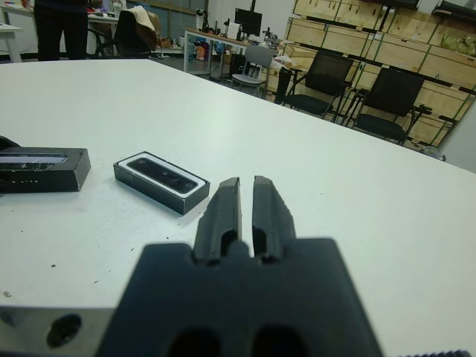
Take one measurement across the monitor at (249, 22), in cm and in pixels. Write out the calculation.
Actual size ≈ 43.9 cm
Endpoints: (235, 20), (261, 24)
Size in pixels = √((261 − 235)² + (24 − 20)²) = 26 px
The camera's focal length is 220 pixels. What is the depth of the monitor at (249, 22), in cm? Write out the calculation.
Distance from the camera = focal length × actual size / size in pixels = 220 × 43.9 / 26 = 371.5 cm
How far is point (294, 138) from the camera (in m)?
0.509
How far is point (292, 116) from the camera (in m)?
0.648
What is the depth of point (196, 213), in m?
0.251
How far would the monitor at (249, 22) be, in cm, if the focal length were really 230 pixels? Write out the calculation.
Distance from the camera = focal length × actual size / size in pixels = 230 × 43.9 / 26 = 388.3 cm
